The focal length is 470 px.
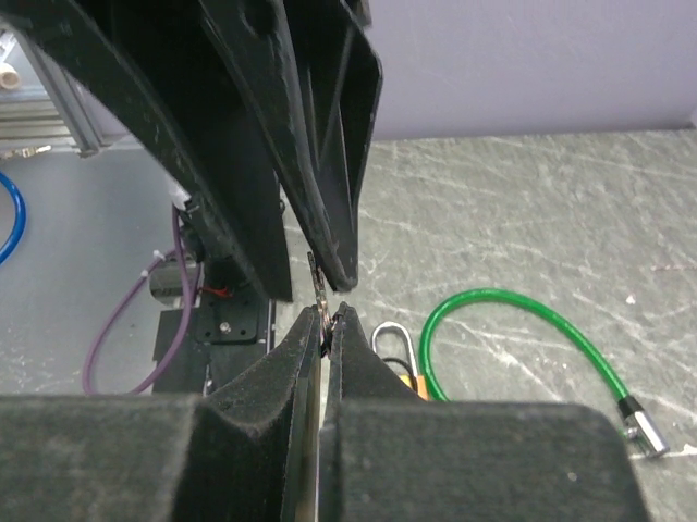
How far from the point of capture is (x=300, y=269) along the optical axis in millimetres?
603

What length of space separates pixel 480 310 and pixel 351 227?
0.454 meters

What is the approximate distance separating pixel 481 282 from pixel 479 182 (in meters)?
0.184

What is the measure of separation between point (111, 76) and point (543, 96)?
777mm

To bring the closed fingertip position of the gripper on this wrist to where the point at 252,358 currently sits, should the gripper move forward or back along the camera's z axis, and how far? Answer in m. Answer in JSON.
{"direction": "forward", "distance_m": 0.376}

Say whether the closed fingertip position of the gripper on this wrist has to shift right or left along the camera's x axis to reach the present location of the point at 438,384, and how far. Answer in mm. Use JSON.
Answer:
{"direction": "right", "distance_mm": 103}

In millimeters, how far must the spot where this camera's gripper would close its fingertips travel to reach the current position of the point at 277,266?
26

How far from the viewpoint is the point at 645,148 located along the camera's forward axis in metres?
0.751

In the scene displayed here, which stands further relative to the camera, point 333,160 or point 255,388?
point 333,160

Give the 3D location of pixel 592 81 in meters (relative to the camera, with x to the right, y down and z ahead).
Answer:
(0.389, -0.287, 0.745)

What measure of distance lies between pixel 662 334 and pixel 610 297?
0.223 feet

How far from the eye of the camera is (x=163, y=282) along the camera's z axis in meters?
0.574

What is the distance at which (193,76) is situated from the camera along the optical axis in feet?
0.442

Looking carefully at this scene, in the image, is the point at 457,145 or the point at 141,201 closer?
the point at 141,201

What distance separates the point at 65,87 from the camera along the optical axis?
665 mm

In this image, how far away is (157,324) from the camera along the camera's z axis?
1.807ft

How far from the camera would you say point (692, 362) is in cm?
52.6

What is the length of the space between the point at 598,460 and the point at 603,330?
59.5 cm

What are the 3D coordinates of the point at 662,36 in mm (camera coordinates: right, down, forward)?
(467, -334, 693)

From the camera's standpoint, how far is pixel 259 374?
0.090m

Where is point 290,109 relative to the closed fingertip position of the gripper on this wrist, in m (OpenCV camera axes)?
(-0.009, -0.056, -0.031)

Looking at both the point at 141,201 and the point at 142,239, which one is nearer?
the point at 142,239

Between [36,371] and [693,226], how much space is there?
2.787 feet

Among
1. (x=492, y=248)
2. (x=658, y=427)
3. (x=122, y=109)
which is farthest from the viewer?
(x=492, y=248)

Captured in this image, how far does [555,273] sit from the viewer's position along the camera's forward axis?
601mm

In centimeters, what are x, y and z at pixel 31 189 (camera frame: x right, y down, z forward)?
(-46.7, -10.5, 68.8)

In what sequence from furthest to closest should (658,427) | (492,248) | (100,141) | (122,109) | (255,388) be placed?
(100,141) → (492,248) → (658,427) → (122,109) → (255,388)
